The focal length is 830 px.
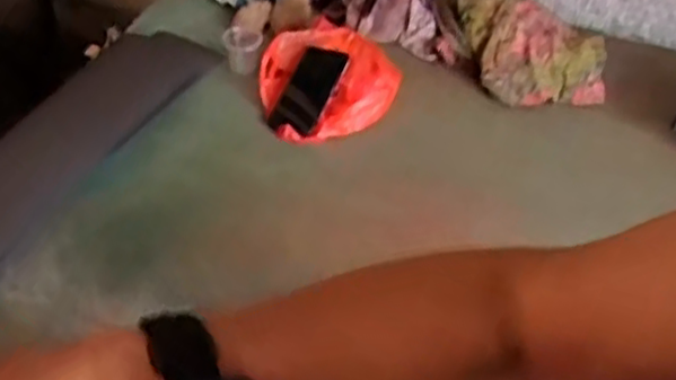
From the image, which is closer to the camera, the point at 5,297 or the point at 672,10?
the point at 5,297

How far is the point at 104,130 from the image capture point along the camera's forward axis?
1.093 m

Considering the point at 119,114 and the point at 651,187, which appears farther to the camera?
the point at 651,187

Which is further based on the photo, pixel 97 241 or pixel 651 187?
pixel 651 187

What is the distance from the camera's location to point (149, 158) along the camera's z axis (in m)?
1.117

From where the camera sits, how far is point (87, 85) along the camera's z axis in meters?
1.091

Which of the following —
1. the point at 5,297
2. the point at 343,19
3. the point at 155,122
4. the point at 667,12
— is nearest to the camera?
the point at 5,297

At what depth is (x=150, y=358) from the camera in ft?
1.078

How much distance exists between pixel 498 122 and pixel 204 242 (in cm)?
46.6

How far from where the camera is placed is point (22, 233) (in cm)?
103.1

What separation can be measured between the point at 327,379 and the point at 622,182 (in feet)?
3.176

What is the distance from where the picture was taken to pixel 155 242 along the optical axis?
1066 mm

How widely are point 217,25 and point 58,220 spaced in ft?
1.422

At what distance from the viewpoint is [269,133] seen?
1.174 m

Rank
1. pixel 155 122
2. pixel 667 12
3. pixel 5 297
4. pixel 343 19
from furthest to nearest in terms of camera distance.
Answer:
pixel 667 12 → pixel 343 19 → pixel 155 122 → pixel 5 297

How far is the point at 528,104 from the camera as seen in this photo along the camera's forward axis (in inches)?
49.97

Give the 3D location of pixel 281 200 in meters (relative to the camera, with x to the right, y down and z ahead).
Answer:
(-0.079, 0.014, 1.154)

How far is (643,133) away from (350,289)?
3.202ft

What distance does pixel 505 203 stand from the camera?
4.106 ft

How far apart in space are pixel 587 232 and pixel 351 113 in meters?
0.401

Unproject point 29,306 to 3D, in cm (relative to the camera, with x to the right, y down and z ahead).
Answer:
(-38.4, 14.5, 101.3)

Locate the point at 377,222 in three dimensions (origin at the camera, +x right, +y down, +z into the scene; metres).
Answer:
(0.058, 0.048, 1.232)

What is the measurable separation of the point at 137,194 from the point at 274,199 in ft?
0.622
